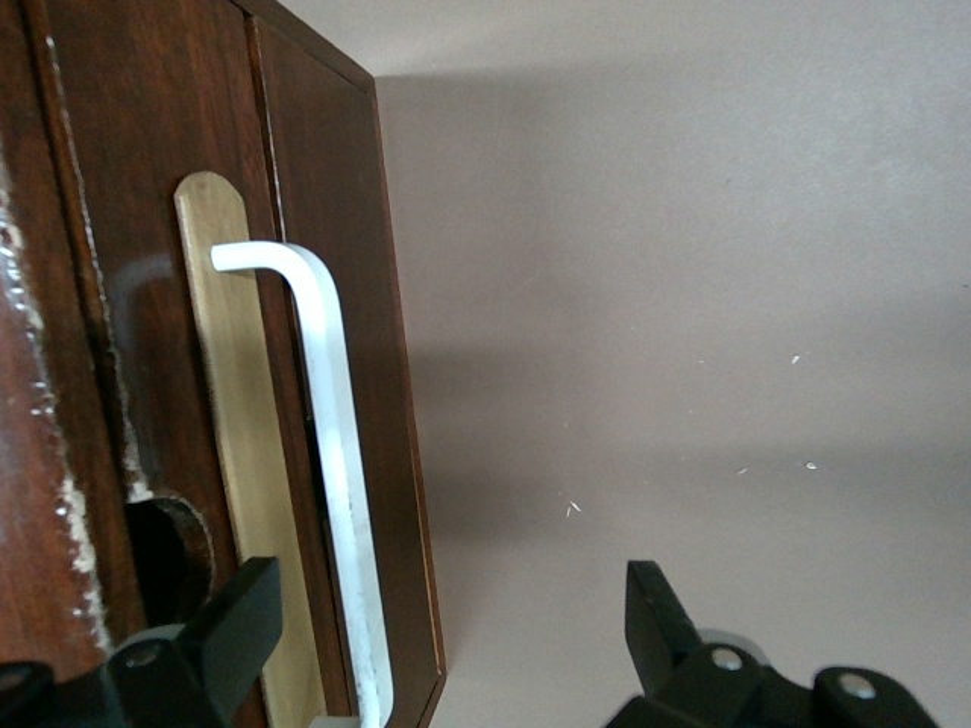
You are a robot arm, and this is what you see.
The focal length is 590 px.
Looking down the gripper's axis, the fingertips are behind the handle by 0.007 metres.
With the gripper as reference, the handle sits to the left.
